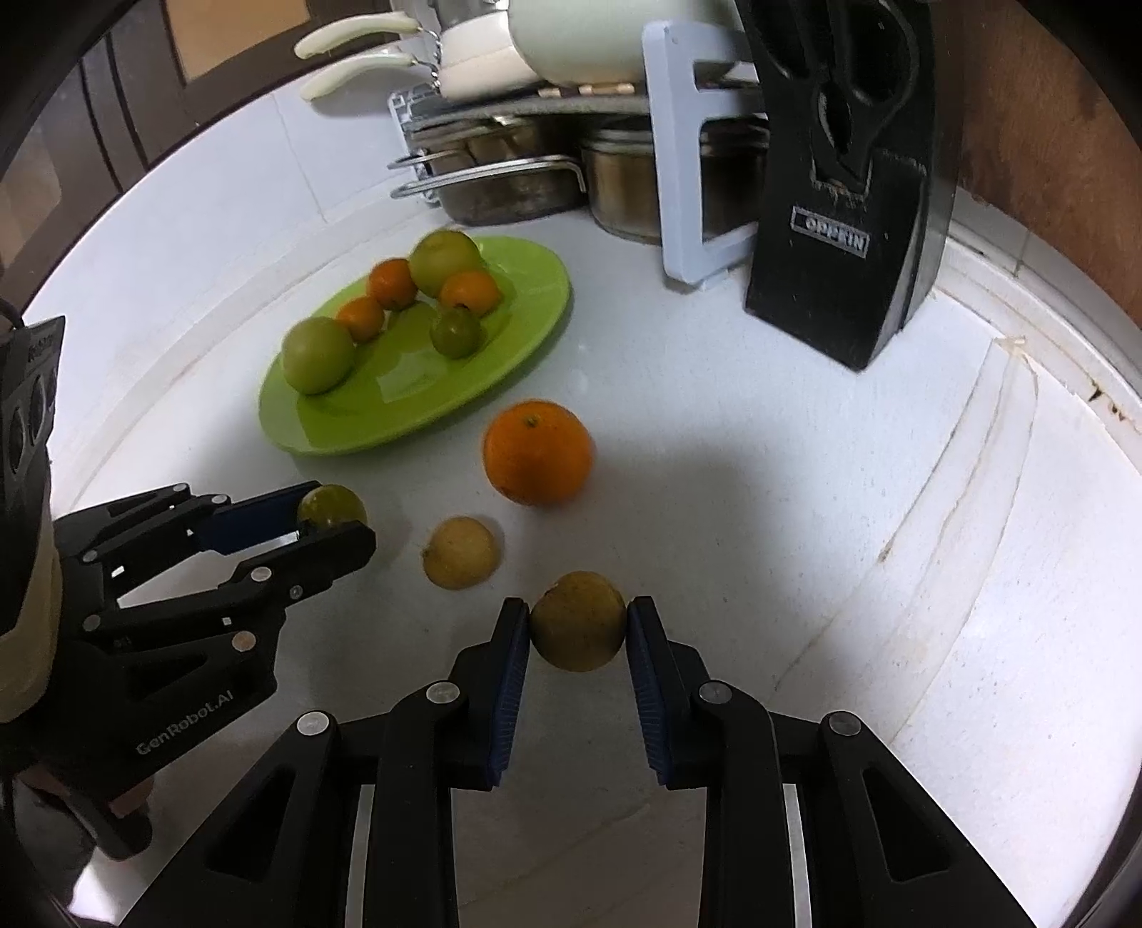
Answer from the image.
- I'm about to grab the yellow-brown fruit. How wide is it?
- 2.8 cm
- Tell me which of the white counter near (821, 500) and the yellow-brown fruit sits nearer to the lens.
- The yellow-brown fruit
